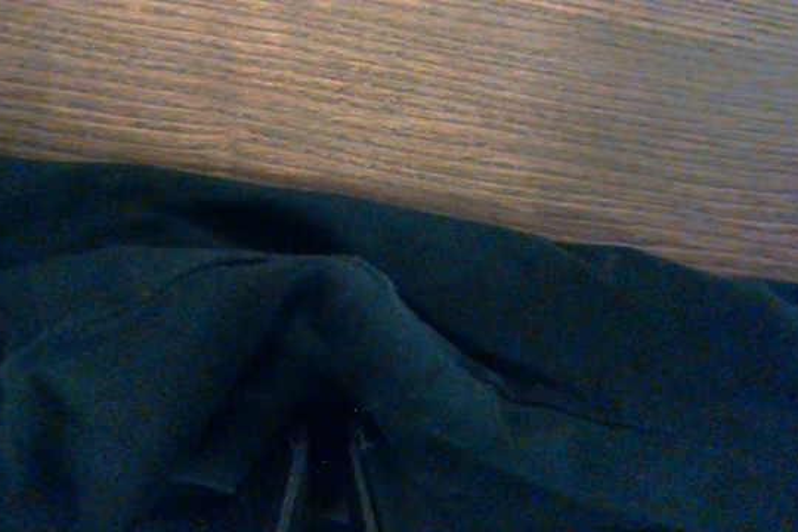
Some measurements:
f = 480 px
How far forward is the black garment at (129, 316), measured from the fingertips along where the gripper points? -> About 1.2 cm.
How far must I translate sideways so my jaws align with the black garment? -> My estimate is 4.0 cm left.
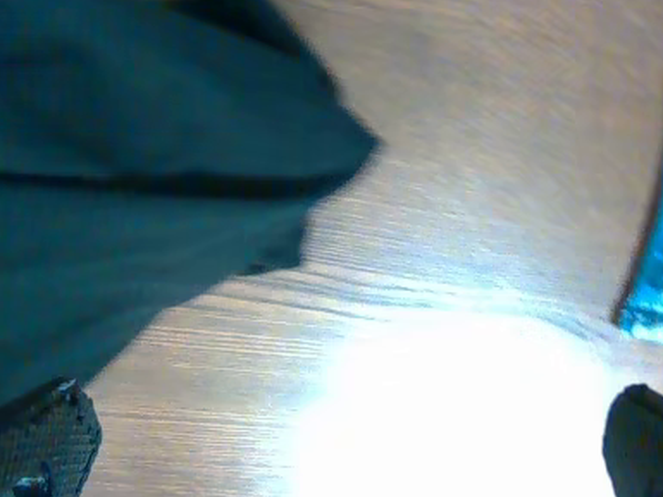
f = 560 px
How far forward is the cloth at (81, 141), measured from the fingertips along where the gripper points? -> About 13.8 cm.
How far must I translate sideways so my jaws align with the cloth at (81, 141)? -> My estimate is 10.7 cm left.
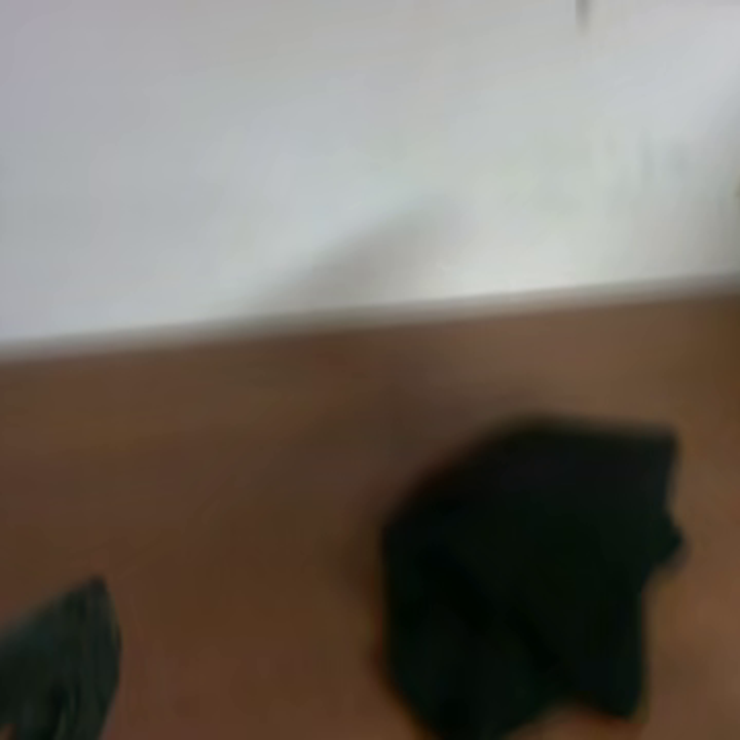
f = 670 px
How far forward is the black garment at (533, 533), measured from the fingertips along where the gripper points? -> About 27.5 cm.
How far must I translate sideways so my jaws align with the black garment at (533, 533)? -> My estimate is 5.8 cm right.
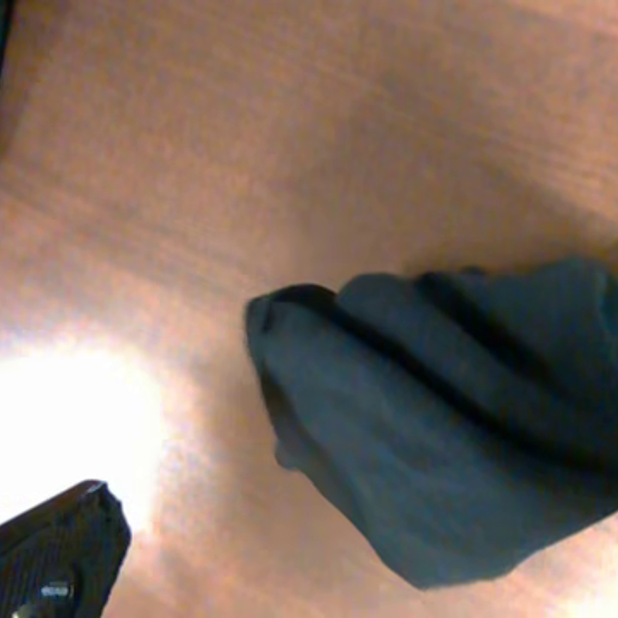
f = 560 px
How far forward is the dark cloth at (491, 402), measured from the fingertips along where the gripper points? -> About 18.6 cm.
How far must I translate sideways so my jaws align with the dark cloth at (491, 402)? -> My estimate is 6.3 cm right.
